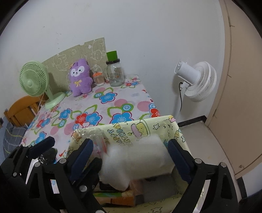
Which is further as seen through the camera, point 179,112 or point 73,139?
point 179,112

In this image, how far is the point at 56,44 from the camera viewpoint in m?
0.404

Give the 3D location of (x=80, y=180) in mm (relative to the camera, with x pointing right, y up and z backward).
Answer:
(-41, -57, -62)

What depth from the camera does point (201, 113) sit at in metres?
1.052

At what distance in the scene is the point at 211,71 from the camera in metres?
0.398

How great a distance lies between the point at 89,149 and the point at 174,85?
792 mm

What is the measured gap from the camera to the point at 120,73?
0.488m

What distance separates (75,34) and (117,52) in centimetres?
30.6

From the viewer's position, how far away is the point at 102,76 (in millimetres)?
547

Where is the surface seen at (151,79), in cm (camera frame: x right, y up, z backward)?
(15.2, 23.2, -67.9)

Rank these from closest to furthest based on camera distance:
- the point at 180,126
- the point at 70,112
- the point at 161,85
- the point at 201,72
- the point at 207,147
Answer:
the point at 70,112 → the point at 201,72 → the point at 161,85 → the point at 207,147 → the point at 180,126

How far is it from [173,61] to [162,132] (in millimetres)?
625

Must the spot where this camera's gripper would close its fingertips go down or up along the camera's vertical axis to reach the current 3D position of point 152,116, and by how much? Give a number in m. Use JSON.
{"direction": "up", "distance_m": 0.024}

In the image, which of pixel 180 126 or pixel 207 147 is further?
pixel 180 126

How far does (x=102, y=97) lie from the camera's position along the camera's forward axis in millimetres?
454

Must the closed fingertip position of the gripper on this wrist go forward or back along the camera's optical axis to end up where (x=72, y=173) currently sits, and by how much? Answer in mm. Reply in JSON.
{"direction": "back", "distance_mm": 70}

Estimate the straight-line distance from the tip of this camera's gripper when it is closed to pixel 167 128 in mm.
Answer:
92

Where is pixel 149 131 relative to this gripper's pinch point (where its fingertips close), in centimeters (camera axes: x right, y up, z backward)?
(3.6, 0.0, -6.0)

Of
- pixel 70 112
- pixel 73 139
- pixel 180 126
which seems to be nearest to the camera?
pixel 73 139

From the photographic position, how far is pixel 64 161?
6.4 cm

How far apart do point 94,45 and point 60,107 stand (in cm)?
40.9

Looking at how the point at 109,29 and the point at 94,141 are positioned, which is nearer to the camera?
the point at 94,141

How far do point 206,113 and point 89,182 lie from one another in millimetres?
1436

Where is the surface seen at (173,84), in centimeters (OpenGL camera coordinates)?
(34.2, 21.9, -72.7)

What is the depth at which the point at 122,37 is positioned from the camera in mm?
479

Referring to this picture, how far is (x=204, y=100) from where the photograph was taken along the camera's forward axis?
90.6 centimetres

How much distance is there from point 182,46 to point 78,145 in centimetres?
79.1
